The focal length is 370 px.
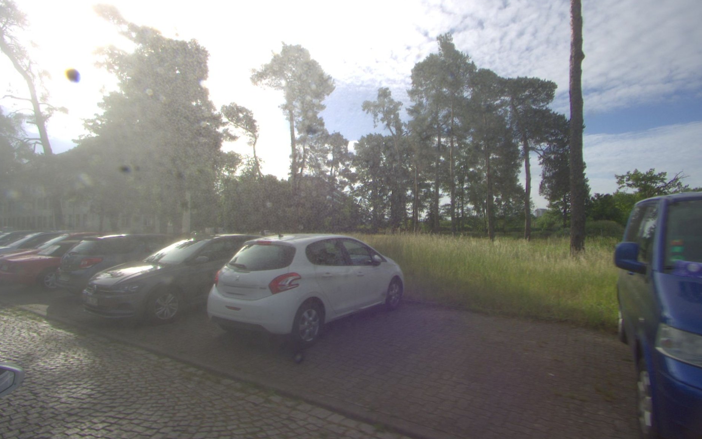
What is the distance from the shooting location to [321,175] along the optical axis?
6201 cm

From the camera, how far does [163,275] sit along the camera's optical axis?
20.8ft

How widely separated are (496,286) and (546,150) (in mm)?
42834

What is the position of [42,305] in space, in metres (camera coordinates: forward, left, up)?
(7.89, 6.52, -1.75)

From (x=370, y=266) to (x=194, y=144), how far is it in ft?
60.1

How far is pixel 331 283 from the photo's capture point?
17.9ft

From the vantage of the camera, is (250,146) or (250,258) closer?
(250,258)

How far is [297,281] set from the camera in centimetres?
492

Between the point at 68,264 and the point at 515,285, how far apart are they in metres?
9.70

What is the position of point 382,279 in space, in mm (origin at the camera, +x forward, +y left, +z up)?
(6704, -568, -1047)

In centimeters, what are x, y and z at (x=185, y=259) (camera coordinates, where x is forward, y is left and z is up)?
(672, 298, -69)

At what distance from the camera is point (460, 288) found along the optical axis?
7.79m

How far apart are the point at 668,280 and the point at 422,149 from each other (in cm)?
4282

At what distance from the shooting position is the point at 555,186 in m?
40.9

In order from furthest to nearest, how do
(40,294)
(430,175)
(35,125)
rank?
1. (430,175)
2. (35,125)
3. (40,294)

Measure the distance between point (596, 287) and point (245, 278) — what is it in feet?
21.0

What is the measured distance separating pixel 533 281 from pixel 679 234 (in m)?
5.39

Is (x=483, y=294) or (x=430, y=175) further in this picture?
(x=430, y=175)

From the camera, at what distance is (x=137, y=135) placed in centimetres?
2161

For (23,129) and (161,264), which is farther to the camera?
(23,129)

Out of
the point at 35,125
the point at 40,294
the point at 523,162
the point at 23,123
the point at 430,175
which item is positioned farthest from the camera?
the point at 430,175

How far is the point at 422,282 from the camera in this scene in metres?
8.36

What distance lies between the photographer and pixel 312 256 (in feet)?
17.4
